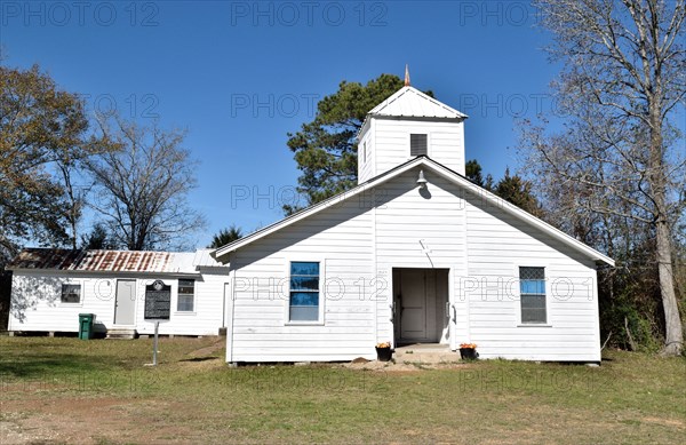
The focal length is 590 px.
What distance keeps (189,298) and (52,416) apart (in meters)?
18.8

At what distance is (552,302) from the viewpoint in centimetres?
1625

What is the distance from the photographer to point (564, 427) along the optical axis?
8758 mm

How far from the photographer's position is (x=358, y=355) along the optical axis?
15.4 metres

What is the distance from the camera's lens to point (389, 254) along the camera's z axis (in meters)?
15.9

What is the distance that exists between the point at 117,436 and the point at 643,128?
19918mm

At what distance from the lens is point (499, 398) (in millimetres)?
11125

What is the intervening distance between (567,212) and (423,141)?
6212mm

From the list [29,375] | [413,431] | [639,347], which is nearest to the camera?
[413,431]

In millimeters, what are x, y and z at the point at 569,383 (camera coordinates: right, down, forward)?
(5038, 3579, 13102)

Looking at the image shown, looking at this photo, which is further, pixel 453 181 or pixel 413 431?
pixel 453 181

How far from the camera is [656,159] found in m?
19.9

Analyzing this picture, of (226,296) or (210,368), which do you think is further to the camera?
(226,296)

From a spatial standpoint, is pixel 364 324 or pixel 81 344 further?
pixel 81 344

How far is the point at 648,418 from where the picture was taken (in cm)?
961

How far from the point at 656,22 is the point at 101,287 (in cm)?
2493

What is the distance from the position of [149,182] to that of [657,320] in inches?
1266

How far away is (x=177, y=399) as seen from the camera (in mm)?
10828

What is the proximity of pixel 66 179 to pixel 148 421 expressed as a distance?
34069 mm

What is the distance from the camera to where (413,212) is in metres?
16.1

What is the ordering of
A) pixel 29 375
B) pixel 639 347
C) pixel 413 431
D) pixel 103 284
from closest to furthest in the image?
pixel 413 431 < pixel 29 375 < pixel 639 347 < pixel 103 284

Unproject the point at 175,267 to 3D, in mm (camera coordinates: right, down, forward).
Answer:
(-7942, 2114, 27984)

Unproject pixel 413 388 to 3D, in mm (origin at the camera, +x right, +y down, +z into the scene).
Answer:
(1440, 3395, 12086)
